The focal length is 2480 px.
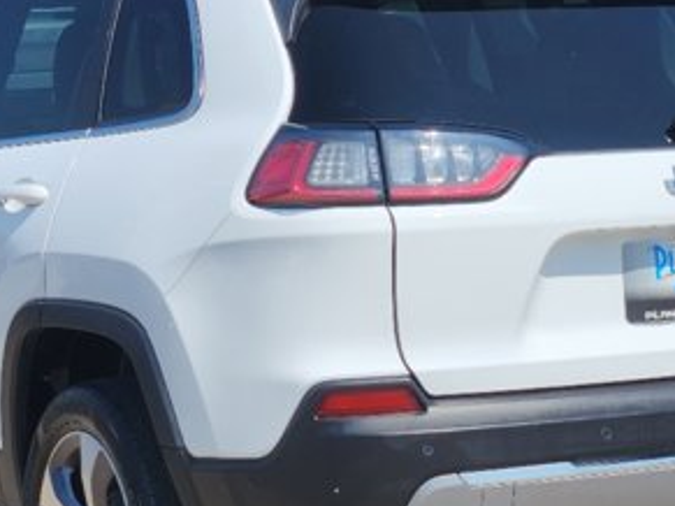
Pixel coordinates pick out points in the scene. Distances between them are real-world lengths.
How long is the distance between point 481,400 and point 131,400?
865mm

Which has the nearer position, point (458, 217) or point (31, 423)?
point (458, 217)

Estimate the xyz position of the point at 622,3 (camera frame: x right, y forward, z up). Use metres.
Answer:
(0.62, 5.38, 0.54)

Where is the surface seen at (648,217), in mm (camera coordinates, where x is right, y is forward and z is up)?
(637, 5090, 74)

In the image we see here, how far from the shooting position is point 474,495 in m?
4.86

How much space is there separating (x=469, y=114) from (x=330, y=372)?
0.61 metres

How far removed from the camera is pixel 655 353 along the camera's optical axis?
5082mm

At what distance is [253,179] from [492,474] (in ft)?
2.48

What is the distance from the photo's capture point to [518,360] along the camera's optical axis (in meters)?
4.96

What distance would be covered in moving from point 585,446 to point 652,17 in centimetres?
101

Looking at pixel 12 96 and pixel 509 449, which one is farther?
pixel 12 96

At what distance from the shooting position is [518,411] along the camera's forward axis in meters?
4.92

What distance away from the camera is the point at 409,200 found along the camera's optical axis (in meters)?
4.92

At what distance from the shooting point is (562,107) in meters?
5.15

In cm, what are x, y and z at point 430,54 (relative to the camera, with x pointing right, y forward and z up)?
(19, 511, 41)

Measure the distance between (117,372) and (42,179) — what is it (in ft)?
1.62

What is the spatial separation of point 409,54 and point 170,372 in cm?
82

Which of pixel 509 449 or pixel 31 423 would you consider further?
pixel 31 423

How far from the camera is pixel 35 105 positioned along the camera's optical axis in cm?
596

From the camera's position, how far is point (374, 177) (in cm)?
491

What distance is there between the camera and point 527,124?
16.7 feet
